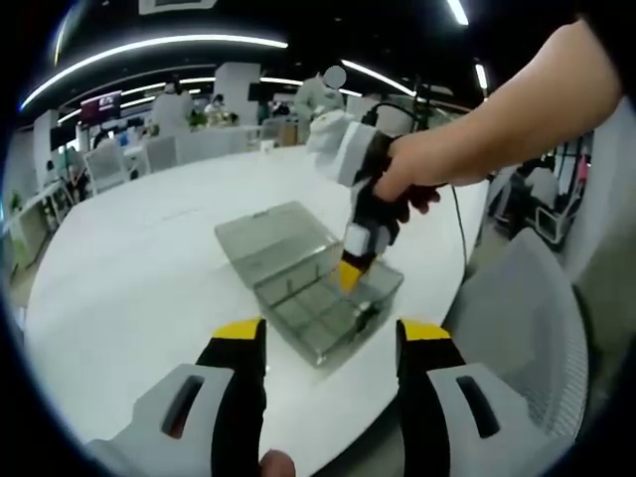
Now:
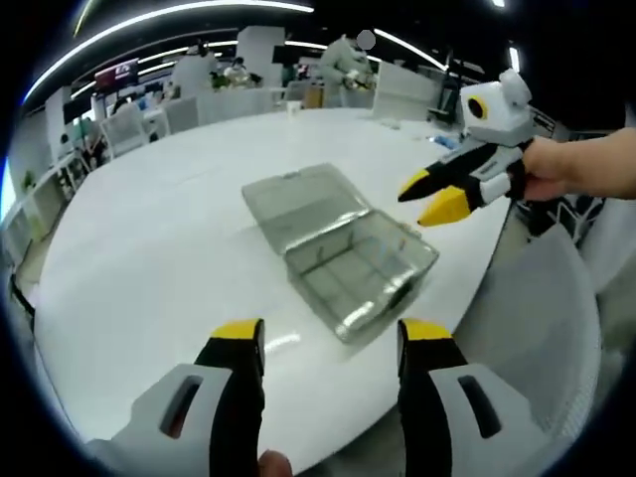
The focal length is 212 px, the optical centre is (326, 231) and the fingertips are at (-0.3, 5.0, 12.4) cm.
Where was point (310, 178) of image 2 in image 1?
[278, 216]
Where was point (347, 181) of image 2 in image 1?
[313, 217]
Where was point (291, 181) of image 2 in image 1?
[260, 220]
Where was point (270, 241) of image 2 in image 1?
[242, 278]
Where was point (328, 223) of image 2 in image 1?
[296, 257]
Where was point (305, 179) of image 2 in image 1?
[273, 218]
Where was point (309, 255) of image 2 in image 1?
[279, 288]
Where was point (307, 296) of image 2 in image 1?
[278, 326]
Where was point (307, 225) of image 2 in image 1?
[276, 260]
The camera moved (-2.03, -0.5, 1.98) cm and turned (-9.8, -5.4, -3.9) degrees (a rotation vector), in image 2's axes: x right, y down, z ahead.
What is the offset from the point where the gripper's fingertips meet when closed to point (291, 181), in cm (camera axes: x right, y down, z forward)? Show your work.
Same point in image 1: (260, 220)
Lens distortion: small
Corrected for the turn = (260, 220) rotated by (9.8, 5.4, 3.9) degrees = (282, 180)
Parallax in x = 282 - 291 = -9 px, too small to triangulate
Estimated depth: about 31.4 cm
Right of the camera: about -5.4 cm
Down from the camera: about -7.6 cm
Offset = (right, down, depth) - fingertips = (-5.4, -7.6, 31.4) - (-0.3, 5.0, 12.4) = (-5.1, -12.6, 19.0) cm
If I closed now, would that point be between the fingertips? no
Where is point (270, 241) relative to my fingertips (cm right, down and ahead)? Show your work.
Same point in image 1: (242, 278)
Lens distortion: small
Corrected for the turn = (242, 278) rotated by (9.8, 5.4, 3.9) degrees = (264, 235)
Parallax in x = 264 - 270 = -6 px, too small to triangulate
Estimated depth: about 24.3 cm
Right of the camera: about -6.6 cm
Down from the camera: about 1.3 cm
Offset = (right, down, depth) - fingertips = (-6.6, 1.3, 24.3) - (-0.3, 5.0, 12.4) = (-6.3, -3.7, 11.9) cm
If I closed now, would that point be between the fingertips? no
